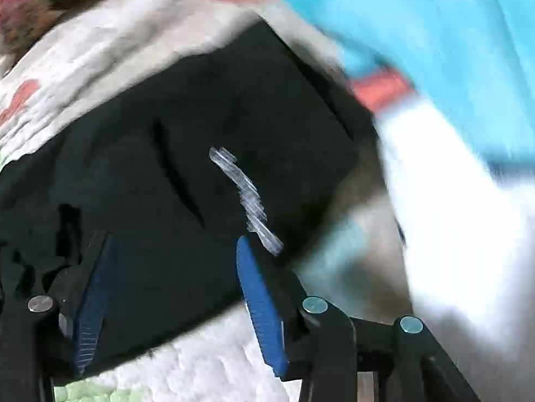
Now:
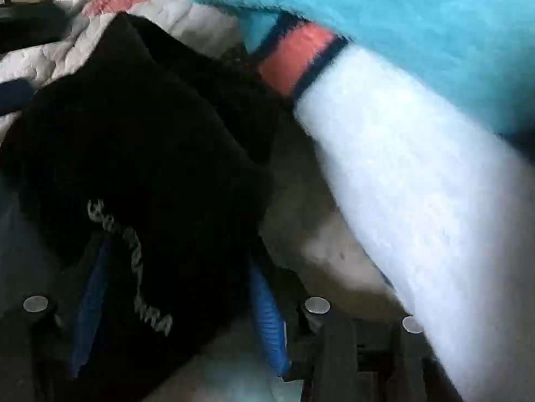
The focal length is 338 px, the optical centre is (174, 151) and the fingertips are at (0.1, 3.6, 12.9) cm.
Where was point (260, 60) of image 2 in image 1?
[358, 84]
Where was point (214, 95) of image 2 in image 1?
[328, 97]
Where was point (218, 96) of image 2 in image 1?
[330, 98]
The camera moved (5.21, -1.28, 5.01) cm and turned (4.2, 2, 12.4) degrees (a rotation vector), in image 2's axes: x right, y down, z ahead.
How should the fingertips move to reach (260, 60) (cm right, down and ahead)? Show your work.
Same point in image 1: (358, 84)
Lens distortion: too large to triangulate
Depth by eye: about 12.2 cm
Right of the camera: about 3.3 cm
Down from the camera: about -3.4 cm
Offset = (right, down, depth) - fingertips = (3.3, -3.4, 12.2) - (0.1, 3.6, 12.9) = (3.2, -7.0, -0.7) cm
Between the fingers? no
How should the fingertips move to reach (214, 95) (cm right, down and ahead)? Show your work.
Same point in image 1: (328, 97)
Lens distortion: too large to triangulate
Depth by eye: about 12.4 cm
Right of the camera = (x - centre x) * depth / focal length = (214 - 174) * 12.4 / 338 = 1.5 cm
Down from the camera = (y - centre y) * depth / focal length = (95 - 151) * 12.4 / 338 = -2.1 cm
Offset = (right, down, depth) - fingertips = (1.5, -2.1, 12.4) - (0.1, 3.6, 12.9) = (1.4, -5.7, -0.5) cm
Between the fingers? no
